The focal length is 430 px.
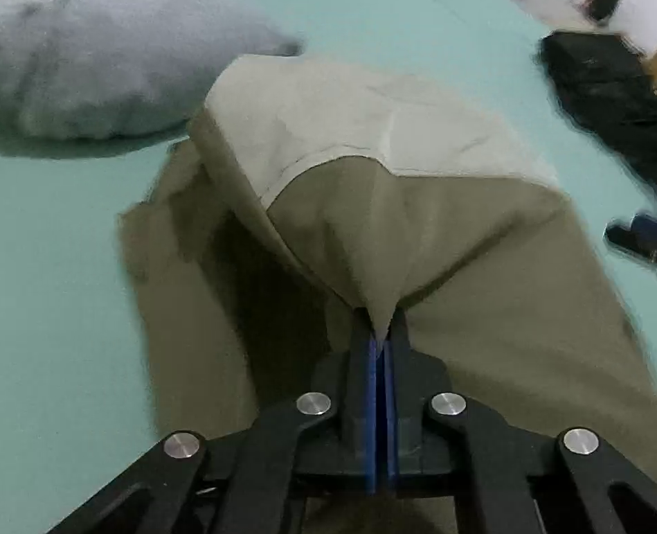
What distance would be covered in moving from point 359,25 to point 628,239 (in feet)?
1.838

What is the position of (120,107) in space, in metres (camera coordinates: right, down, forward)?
(-0.169, -0.119, 0.293)

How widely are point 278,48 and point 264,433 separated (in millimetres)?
374

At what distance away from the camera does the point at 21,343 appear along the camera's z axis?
0.222 m

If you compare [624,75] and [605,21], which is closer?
[624,75]

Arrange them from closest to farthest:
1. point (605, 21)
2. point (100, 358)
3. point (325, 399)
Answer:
1. point (325, 399)
2. point (100, 358)
3. point (605, 21)

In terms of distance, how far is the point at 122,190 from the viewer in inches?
12.31

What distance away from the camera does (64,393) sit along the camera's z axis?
0.218 meters

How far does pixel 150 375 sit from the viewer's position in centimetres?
24.1

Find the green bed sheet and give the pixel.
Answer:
[1, 252]

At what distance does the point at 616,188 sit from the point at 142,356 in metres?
0.651

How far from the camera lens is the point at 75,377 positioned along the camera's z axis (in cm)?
22.6

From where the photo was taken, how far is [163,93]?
1.017ft

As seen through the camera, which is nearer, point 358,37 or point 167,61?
point 167,61

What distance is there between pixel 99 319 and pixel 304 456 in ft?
0.741

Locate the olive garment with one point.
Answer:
(423, 197)

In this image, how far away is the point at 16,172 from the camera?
0.284 m

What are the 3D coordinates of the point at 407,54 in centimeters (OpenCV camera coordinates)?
(11.9, -32.9, 59.7)

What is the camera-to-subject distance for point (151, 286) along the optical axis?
0.260 meters
